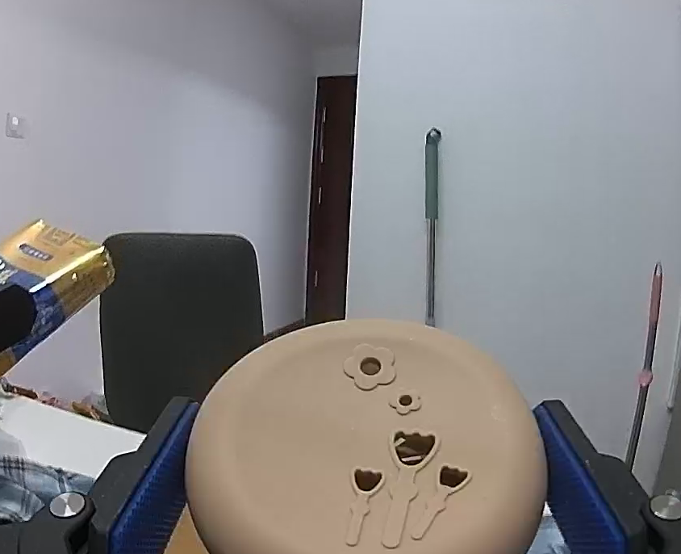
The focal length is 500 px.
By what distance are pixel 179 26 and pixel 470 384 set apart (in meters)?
2.81

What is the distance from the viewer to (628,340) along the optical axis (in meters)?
1.15

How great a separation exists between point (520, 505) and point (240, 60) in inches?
131.54

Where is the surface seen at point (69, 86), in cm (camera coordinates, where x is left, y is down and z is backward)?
(114.8, -79.3, -176.1)

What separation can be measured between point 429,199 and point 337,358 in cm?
121.7

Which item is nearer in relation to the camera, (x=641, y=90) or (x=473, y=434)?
(x=473, y=434)

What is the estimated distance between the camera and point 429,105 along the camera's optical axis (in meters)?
1.29

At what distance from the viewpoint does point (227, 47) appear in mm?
2835

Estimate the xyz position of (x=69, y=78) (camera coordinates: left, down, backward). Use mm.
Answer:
(1148, -827, -1750)

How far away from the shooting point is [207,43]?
264.1 centimetres

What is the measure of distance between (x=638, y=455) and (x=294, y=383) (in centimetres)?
142.8

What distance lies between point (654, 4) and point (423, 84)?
2.398ft

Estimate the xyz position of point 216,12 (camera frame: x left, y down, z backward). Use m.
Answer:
(0.769, -1.604, -2.659)

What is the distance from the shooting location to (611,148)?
1128 millimetres

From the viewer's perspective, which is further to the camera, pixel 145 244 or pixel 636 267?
pixel 636 267

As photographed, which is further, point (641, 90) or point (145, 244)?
point (641, 90)

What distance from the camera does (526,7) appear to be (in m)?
1.16

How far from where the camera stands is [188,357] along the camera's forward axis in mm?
1031

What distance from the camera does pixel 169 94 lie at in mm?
2409

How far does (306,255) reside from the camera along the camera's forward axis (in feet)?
14.19

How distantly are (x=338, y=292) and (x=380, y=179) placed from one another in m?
2.89

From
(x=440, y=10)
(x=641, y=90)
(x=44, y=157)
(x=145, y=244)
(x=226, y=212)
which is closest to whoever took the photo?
(x=145, y=244)

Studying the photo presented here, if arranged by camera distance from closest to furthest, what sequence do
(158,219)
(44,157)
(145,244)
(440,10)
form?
(145,244) < (440,10) < (44,157) < (158,219)
